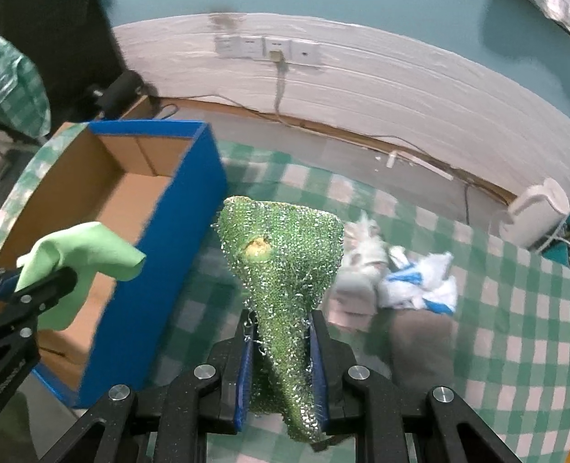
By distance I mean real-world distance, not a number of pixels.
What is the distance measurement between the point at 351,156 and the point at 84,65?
3.500ft

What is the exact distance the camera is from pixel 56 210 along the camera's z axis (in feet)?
1.01

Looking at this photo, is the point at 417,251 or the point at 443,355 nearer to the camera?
the point at 443,355

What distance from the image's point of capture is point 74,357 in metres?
0.26

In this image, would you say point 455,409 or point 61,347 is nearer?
point 455,409

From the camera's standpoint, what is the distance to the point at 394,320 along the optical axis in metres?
0.29

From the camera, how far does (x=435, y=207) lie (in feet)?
2.60

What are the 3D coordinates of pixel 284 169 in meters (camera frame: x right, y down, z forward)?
(-0.001, -0.081, 0.365)

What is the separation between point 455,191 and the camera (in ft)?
2.68

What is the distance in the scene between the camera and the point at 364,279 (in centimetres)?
27.2

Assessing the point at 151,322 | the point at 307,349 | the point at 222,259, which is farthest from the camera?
the point at 222,259

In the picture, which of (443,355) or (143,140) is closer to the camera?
(443,355)

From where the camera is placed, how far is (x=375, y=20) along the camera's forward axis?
21.02 inches

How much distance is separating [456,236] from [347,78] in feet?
2.00

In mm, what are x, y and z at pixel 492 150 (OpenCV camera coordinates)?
(648, -265, 684)

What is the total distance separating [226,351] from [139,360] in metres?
0.22

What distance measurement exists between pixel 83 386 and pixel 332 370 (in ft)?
0.66

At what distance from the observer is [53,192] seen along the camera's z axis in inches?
11.72

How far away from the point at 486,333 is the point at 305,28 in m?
0.80

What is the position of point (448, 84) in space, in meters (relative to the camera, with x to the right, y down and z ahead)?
(0.441, -0.406, 0.593)

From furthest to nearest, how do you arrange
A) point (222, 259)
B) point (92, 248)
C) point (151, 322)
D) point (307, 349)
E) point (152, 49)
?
point (152, 49) > point (222, 259) > point (151, 322) > point (92, 248) > point (307, 349)

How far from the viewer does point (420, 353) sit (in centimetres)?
23.1

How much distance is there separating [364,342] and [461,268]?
16.3cm
